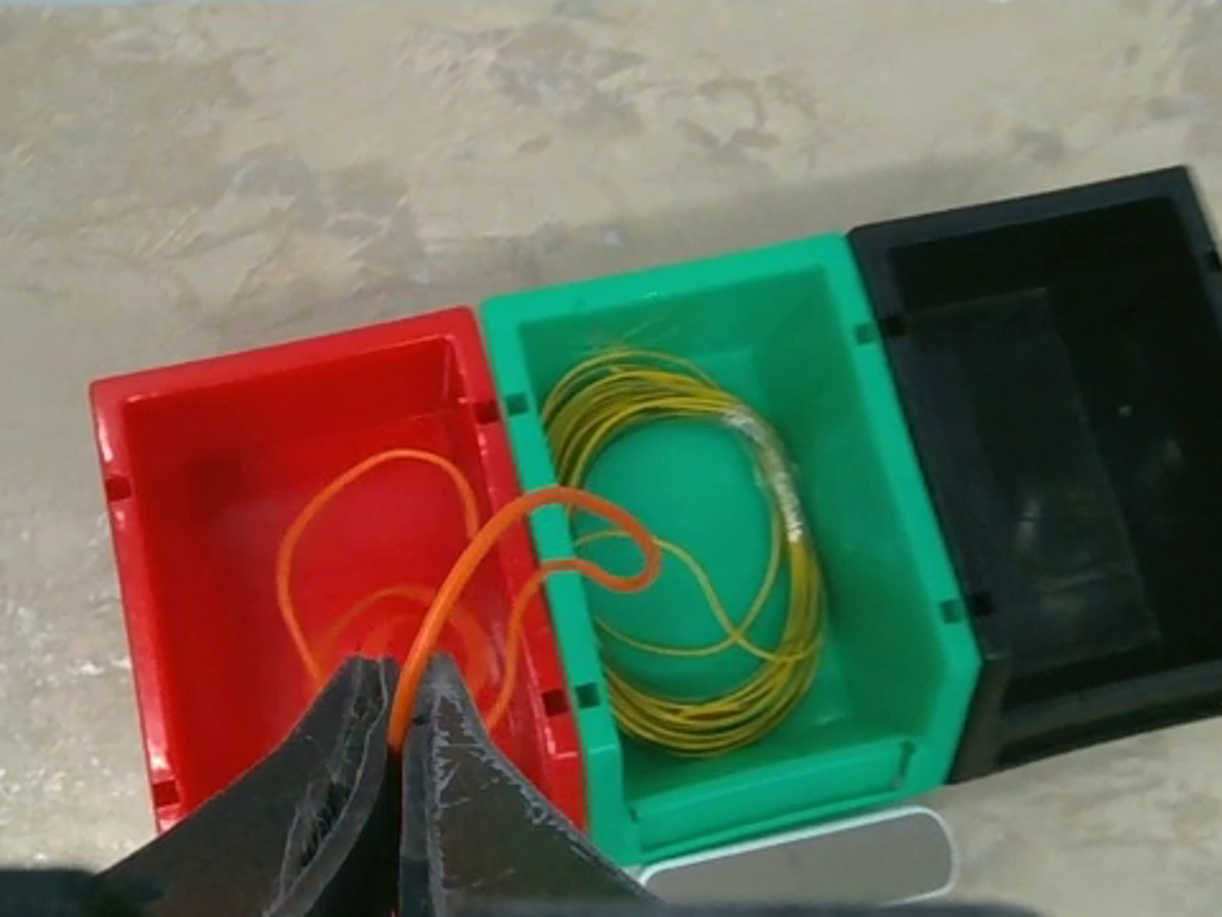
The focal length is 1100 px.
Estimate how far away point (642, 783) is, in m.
0.36
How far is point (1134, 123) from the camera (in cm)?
44.9
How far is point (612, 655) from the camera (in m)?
0.39
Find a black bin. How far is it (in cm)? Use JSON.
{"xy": [1131, 523], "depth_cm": 40.8}
